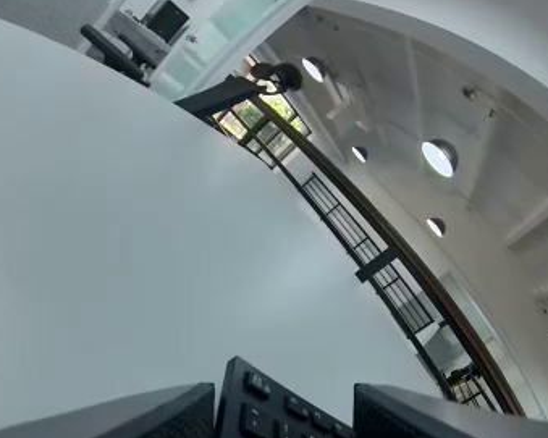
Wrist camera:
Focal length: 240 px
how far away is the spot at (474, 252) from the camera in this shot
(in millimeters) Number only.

4784

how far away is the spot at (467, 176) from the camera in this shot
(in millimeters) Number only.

4215

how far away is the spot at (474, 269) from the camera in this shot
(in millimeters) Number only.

4719

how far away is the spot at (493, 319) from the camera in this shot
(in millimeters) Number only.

4207

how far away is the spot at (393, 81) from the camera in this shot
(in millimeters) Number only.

4036

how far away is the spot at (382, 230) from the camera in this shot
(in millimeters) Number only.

992

